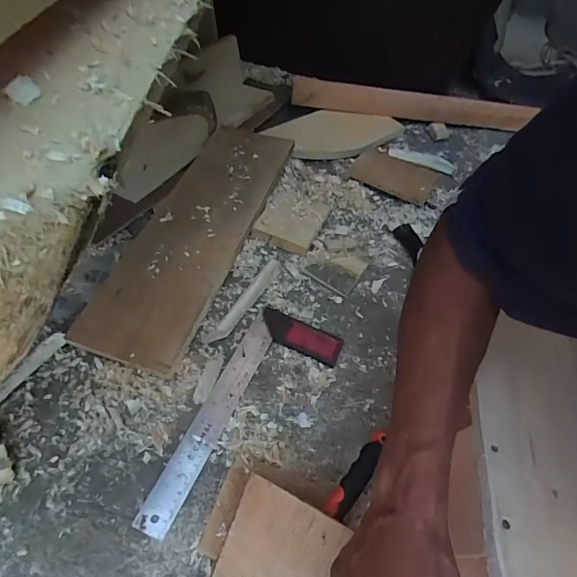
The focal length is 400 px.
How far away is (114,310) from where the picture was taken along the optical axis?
541mm

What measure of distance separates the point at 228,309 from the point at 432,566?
0.396 m

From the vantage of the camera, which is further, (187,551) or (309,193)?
(309,193)

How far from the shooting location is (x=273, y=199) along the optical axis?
69.9cm

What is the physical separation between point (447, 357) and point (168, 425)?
1.118 ft

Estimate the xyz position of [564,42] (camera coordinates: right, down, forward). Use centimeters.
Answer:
(92.4, -82.2, 132.9)

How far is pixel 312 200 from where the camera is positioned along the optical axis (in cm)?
70.9

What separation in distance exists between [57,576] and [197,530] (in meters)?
0.134

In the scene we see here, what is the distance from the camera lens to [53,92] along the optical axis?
0.691 feet

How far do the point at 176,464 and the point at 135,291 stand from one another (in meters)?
0.240

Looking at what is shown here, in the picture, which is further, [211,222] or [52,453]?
[211,222]

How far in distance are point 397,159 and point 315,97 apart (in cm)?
21.8

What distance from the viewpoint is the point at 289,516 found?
1.250 feet

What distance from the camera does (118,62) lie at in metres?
0.232

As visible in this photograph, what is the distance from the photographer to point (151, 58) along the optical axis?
0.783 ft

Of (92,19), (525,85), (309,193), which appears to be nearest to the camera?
(92,19)

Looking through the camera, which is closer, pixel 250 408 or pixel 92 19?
pixel 92 19

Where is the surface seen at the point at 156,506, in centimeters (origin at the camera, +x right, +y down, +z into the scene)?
(-14.2, 23.5, 42.7)

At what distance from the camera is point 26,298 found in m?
0.171

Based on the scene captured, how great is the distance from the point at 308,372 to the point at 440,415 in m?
0.260

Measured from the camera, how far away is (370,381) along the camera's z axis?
0.533 m

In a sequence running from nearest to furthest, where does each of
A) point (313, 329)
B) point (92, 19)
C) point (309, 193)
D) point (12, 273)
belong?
point (12, 273)
point (92, 19)
point (313, 329)
point (309, 193)

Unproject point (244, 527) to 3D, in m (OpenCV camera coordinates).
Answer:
(-0.041, 0.226, 0.377)
